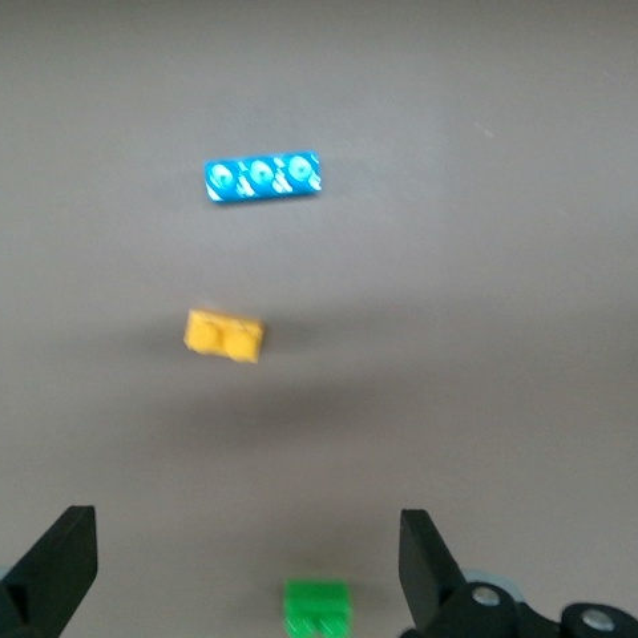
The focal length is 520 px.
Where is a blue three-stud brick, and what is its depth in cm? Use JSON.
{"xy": [286, 173], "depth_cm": 42.1}
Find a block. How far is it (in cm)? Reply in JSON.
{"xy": [233, 338], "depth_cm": 44.4}
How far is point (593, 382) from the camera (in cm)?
49.6
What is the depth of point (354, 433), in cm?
50.4
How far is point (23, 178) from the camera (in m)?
0.465
